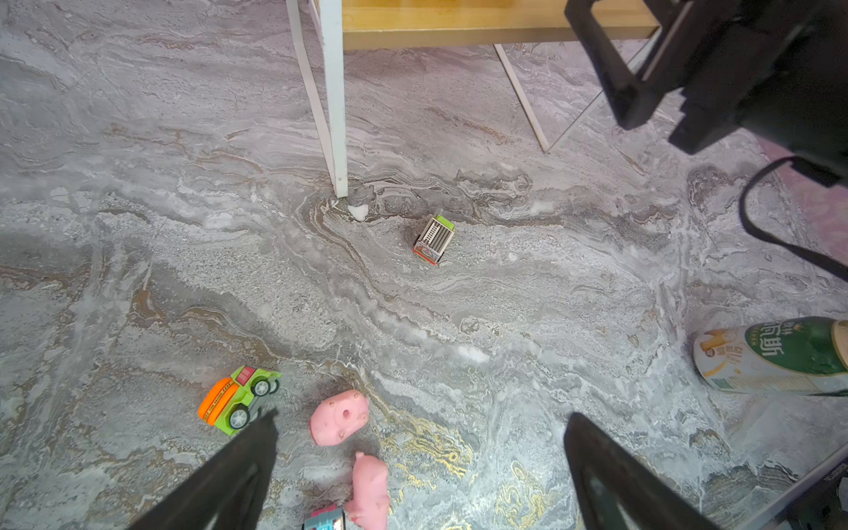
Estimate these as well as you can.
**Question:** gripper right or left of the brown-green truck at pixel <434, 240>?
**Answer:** Left.

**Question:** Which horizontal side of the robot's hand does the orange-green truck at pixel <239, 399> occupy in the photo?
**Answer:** Left.

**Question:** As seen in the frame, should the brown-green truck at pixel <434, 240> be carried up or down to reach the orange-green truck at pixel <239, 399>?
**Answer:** Down.

